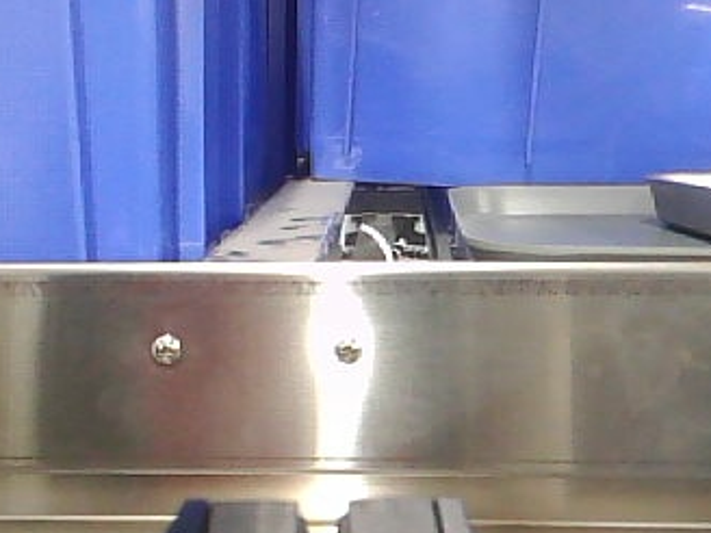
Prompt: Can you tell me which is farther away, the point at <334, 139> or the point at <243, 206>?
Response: the point at <334, 139>

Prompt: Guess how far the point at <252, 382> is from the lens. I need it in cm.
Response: 33.2 cm

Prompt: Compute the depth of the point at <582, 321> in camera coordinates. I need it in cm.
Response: 32.4 cm

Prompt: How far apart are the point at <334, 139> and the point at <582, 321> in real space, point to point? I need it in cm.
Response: 29.7 cm

